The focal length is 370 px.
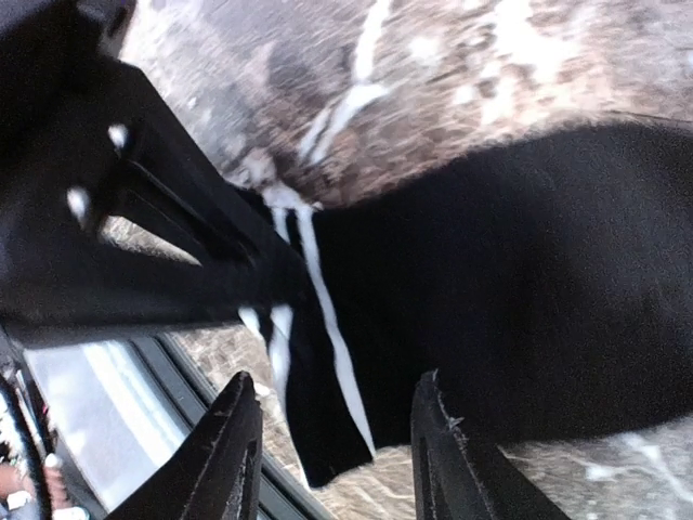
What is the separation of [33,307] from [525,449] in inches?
4.73

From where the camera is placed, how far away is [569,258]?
7.3 cm

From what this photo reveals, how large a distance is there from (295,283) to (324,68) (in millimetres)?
62

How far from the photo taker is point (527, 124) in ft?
0.24

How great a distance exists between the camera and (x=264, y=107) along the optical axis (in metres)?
0.11

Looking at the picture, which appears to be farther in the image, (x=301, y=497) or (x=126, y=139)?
(x=301, y=497)

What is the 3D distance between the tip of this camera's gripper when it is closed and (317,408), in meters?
0.02

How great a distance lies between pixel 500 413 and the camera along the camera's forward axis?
0.09 m

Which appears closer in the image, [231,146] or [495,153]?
[495,153]

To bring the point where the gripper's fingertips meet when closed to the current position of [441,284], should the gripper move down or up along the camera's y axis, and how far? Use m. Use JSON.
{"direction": "up", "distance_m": 0.024}

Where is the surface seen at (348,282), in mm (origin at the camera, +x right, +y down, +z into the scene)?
(4, 6, 106)

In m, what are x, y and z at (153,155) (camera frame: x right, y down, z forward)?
(-0.047, -0.027, 0.085)

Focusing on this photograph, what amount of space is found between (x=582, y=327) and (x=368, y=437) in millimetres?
67

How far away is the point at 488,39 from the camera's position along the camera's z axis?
0.236 feet

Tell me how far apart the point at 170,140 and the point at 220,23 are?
6.5 cm

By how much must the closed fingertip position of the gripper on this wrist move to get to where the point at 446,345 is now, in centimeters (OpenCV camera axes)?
(2.8, -0.8, 1.3)

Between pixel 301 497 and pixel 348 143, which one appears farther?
pixel 301 497

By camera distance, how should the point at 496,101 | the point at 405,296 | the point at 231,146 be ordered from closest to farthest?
the point at 496,101, the point at 405,296, the point at 231,146

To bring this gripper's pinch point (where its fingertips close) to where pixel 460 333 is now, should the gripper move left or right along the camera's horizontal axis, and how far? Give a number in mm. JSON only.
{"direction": "right", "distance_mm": 31}

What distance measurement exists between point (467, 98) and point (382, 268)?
49 millimetres

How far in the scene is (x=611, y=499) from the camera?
72 mm

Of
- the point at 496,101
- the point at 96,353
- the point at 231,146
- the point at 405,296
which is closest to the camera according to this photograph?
the point at 496,101

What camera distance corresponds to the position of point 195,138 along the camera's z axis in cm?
13.0

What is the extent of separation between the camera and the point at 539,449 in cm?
8.3

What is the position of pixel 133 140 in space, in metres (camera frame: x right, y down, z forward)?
(-0.050, -0.030, 0.080)

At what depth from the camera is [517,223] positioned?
0.257 feet

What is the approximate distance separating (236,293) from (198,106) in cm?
8.2
